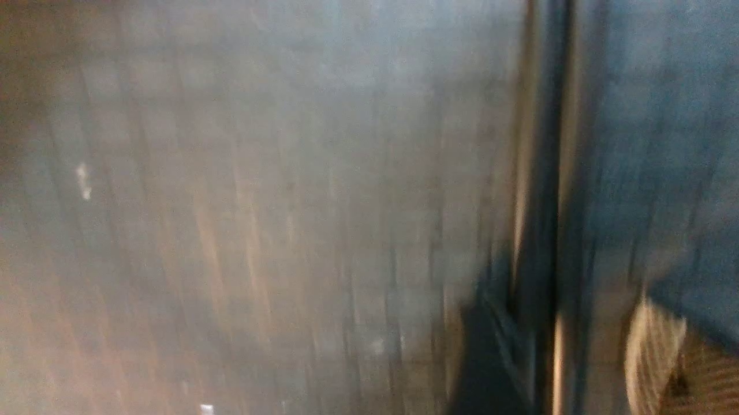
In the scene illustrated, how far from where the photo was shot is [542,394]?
12.4 centimetres

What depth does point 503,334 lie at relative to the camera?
10.4cm

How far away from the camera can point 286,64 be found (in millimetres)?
105

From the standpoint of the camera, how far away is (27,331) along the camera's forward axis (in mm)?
136

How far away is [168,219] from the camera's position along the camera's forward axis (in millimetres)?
120

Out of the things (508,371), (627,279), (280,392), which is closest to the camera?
(508,371)

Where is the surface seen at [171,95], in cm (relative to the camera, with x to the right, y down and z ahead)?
(-4.2, -2.5, 10.9)

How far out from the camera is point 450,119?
0.342 feet

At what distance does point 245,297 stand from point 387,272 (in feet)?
0.115

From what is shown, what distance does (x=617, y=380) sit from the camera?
12.1 cm

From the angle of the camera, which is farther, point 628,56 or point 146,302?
point 146,302

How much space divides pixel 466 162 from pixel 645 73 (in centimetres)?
3.6

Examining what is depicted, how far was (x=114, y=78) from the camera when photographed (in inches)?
4.31

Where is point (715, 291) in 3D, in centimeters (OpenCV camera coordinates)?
(7.2, 1.6, 11.0)

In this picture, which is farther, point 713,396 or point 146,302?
point 146,302

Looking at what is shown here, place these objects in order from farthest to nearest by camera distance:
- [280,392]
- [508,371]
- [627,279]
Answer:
[280,392], [627,279], [508,371]

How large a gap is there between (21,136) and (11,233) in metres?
0.026

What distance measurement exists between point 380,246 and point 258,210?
0.093ft

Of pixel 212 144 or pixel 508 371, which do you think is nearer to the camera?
pixel 508 371

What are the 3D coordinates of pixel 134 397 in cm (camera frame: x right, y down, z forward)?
(-6.4, 4.9, 14.1)

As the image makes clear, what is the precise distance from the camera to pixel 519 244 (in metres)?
0.111

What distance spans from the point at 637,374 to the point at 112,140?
126 millimetres

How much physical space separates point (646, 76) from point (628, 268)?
40 millimetres
